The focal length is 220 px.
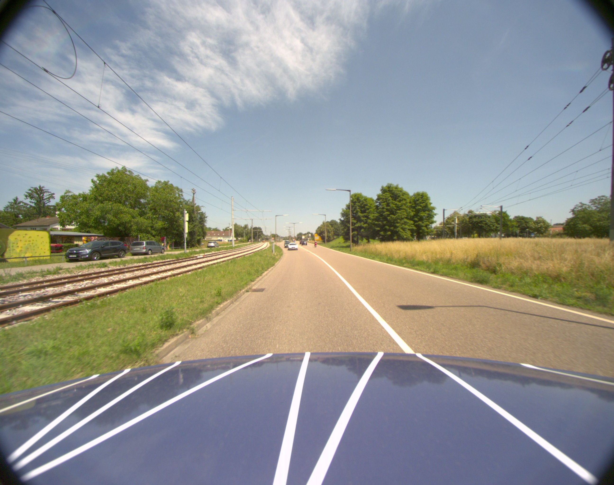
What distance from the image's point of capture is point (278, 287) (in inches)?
325

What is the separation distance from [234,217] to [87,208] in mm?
20479

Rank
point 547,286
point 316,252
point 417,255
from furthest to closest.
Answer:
point 316,252 > point 417,255 > point 547,286

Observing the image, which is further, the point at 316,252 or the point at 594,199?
the point at 594,199

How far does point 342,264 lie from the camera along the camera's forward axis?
1620 centimetres

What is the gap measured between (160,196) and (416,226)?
44.2 meters

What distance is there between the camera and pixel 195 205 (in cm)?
4199

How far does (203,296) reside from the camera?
5.72 m

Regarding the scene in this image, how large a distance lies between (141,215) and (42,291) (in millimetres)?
34795

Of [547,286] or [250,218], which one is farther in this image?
[250,218]

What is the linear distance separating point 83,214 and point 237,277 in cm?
3678

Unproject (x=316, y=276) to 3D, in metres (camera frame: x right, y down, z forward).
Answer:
(0.40, 1.60, 11.13)

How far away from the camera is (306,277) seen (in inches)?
397

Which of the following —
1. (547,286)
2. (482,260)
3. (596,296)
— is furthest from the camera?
(482,260)

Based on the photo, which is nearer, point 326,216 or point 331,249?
point 331,249

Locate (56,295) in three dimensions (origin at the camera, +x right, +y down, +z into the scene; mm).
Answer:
(-8198, 1633, 7019)

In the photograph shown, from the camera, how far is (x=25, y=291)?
7922 millimetres

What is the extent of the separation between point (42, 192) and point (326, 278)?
121 metres

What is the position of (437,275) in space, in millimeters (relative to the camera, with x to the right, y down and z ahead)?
(5664, 1341, 9415)

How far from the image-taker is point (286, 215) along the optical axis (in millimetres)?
59464

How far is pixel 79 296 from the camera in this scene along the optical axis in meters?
6.71

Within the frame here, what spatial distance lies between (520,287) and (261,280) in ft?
30.0

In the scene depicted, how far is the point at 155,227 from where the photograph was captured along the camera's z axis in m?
36.3
